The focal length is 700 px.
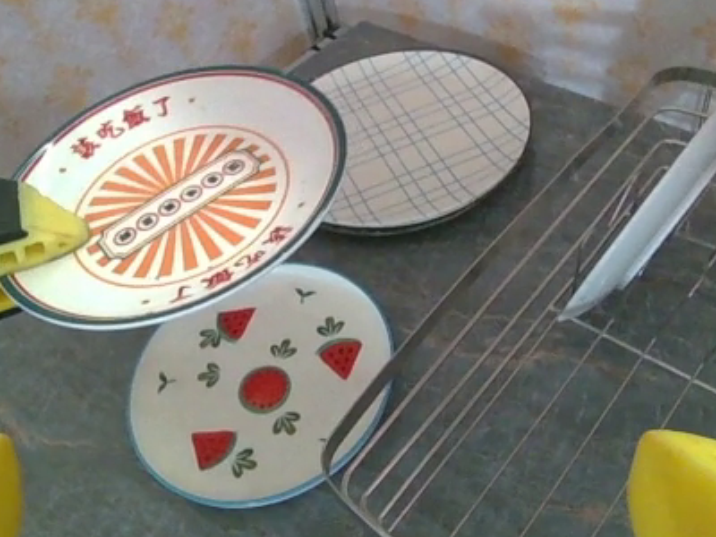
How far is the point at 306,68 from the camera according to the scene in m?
0.81

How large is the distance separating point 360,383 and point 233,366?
0.341ft

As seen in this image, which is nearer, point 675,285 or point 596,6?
point 675,285

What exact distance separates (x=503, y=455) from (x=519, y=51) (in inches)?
16.74

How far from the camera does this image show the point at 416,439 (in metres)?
0.49

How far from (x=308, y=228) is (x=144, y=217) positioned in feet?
0.32

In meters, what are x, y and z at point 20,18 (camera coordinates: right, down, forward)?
(-0.332, -0.245, 0.650)

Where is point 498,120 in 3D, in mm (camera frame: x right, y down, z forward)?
(129, -137, 644)

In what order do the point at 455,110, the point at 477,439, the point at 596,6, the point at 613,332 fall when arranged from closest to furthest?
the point at 477,439
the point at 613,332
the point at 596,6
the point at 455,110

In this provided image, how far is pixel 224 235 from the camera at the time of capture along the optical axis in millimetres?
321

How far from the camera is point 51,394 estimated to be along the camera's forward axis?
577mm

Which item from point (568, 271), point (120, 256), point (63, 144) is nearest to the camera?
point (120, 256)

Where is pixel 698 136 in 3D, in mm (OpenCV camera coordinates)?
(179, -69, 370)

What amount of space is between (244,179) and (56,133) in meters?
0.12

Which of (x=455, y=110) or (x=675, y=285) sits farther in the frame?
(x=455, y=110)

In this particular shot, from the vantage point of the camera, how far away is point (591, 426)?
0.47 meters

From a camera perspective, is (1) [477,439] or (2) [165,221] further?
(1) [477,439]

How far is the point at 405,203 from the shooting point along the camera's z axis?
0.60 meters

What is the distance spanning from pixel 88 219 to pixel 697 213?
0.46 meters

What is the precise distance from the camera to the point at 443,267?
1.908 ft

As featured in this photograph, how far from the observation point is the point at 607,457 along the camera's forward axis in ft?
1.50

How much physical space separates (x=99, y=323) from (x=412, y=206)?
35.3 cm

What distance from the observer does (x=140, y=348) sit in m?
0.59
